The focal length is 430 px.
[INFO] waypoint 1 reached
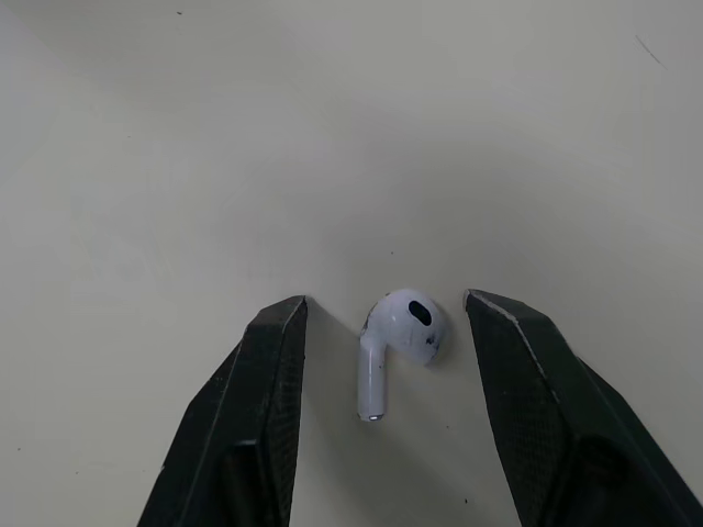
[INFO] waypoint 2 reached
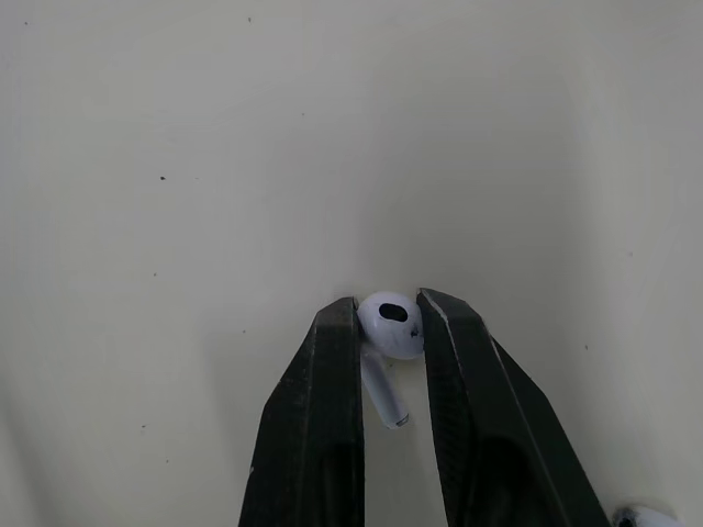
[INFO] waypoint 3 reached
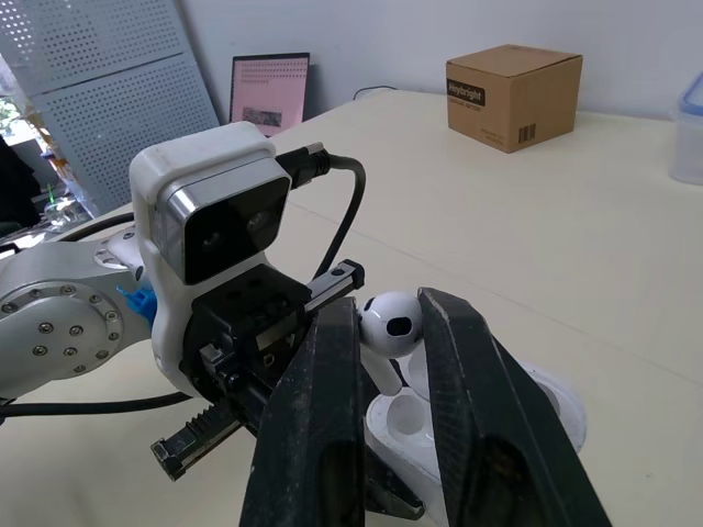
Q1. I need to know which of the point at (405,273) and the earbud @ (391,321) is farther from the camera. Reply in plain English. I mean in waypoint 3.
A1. I think the point at (405,273).

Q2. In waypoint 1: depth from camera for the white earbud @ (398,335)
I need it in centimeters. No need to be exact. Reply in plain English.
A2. That's 10 centimeters.

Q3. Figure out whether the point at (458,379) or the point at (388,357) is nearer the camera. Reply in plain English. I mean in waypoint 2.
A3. The point at (458,379) is in front.

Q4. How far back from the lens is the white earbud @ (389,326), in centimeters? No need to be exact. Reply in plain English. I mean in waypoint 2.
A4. Close to 10 centimeters.

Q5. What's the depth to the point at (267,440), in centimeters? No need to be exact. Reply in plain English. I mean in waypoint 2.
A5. The camera is 6 centimeters from the point at (267,440).

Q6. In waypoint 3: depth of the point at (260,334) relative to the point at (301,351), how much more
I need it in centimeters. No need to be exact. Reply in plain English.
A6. Roughly 8 centimeters farther from the camera.

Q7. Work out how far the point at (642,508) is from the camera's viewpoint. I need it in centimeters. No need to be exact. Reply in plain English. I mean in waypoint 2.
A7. Estimated at 10 centimeters.

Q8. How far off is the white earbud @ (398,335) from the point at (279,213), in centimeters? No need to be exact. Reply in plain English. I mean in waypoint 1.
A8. That's roughly 4 centimeters.

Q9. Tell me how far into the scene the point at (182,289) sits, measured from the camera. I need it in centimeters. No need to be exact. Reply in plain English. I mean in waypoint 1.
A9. The point at (182,289) sits about 10 centimeters away.

